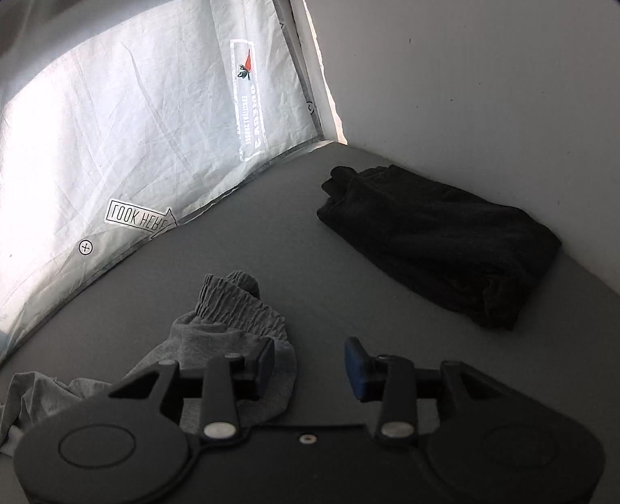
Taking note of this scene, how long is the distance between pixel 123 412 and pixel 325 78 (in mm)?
553

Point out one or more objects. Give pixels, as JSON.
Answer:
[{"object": "waistband", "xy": [232, 308]}]

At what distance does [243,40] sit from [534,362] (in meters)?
0.578

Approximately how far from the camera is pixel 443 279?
276 millimetres

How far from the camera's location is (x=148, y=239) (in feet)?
1.560

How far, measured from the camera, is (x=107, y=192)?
0.420 meters

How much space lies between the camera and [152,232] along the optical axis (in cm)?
47.7

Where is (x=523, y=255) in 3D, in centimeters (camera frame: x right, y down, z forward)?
(20.9, 0.0, 24.2)

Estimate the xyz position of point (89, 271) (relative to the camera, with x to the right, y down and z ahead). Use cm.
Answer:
(-39.8, 3.0, 43.8)

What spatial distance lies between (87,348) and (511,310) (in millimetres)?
521

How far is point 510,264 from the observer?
0.225 meters

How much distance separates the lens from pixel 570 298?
0.235 meters

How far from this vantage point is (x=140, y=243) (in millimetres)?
471

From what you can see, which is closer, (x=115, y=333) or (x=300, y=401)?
(x=300, y=401)

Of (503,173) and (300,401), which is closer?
(300,401)

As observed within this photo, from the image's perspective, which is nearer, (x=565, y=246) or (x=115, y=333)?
(x=565, y=246)

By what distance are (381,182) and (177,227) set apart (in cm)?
34.4

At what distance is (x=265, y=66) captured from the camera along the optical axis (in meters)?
0.442
